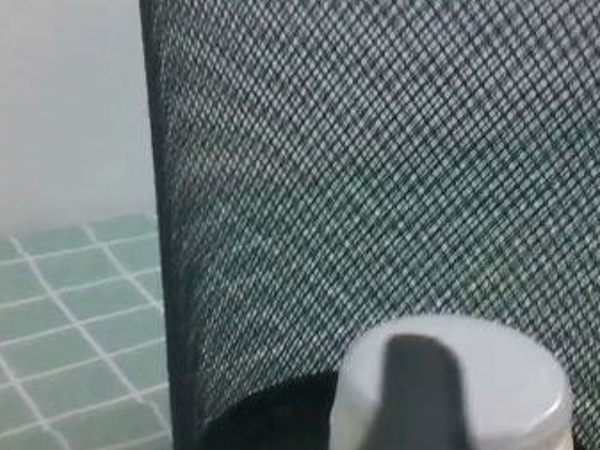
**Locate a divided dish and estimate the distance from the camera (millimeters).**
The camera can't see the divided dish from here.

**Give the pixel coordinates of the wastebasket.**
(474,104)

